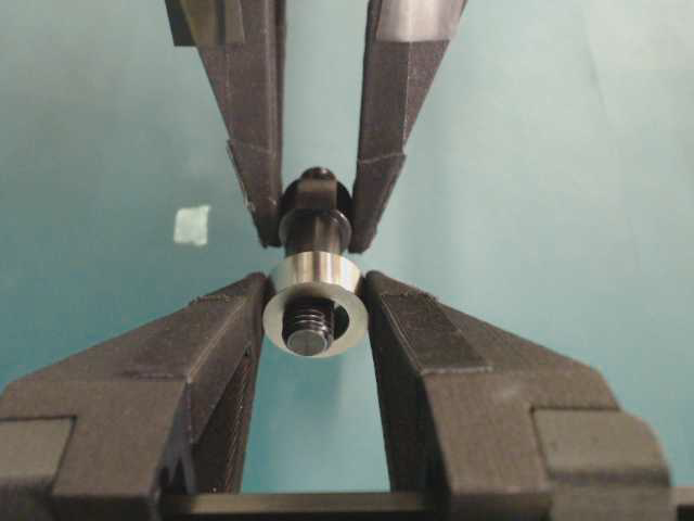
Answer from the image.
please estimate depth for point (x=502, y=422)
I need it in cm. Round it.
7
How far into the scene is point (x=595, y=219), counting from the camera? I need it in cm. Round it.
28
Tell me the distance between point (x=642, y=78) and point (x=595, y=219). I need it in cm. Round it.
9
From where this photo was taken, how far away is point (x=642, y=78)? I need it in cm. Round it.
32
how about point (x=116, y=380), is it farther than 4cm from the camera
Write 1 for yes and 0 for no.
1
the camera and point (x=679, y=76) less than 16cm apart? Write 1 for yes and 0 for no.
0
